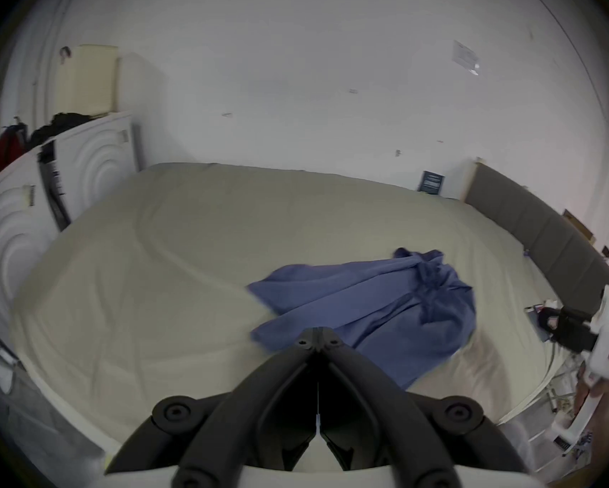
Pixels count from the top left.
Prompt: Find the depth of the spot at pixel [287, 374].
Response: 68mm

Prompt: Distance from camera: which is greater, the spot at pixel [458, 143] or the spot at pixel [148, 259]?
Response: the spot at pixel [458, 143]

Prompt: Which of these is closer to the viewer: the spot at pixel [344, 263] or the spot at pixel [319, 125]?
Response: the spot at pixel [344, 263]

